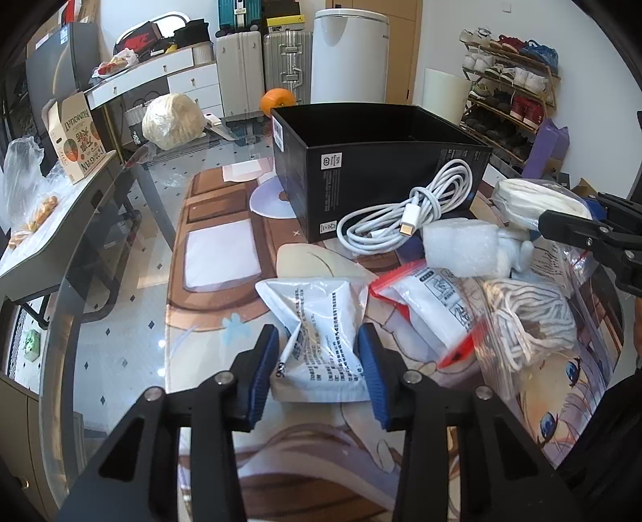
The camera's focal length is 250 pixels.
1. is the red-zip pouch at (429, 305) nearer to camera compared to the mat at (217, 257)
yes
2. Checking: how far is point (379, 316) from my camera right now in metres?
0.143m
3. depth from camera for the white printed pouch at (321, 333)
In metres, please.
0.119m
4. From where the camera stands, is point (278, 197) or point (353, 96) closer?
point (278, 197)
5. Okay, point (344, 340) versus point (331, 233): which one's closer to the camera?
point (344, 340)
6. I'd like the distance from the camera to point (188, 91). In metres, please.
1.145m
